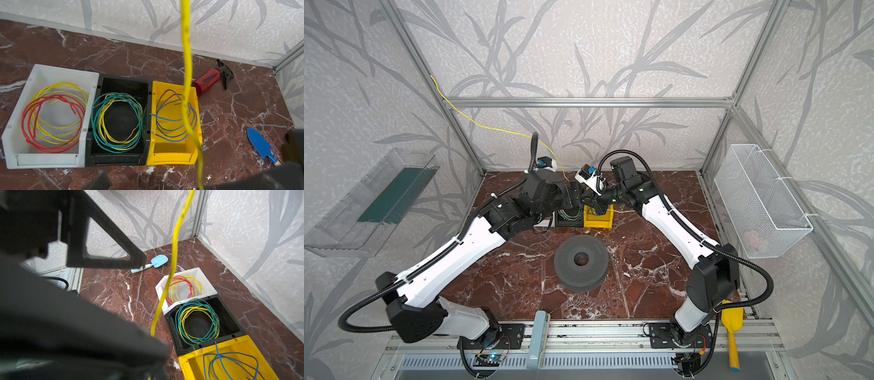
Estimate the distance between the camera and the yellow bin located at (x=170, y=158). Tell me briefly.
The depth is 39.0 centimeters.
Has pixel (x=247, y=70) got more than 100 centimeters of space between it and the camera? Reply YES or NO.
NO
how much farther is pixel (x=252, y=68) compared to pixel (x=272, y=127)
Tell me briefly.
Estimated 10.9 centimeters.
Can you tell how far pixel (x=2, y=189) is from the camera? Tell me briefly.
It's about 35.9 centimeters away.
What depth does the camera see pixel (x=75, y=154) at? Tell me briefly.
35.8 centimeters or so.
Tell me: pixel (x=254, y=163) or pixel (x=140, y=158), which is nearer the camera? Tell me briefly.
The nearer one is pixel (x=140, y=158).
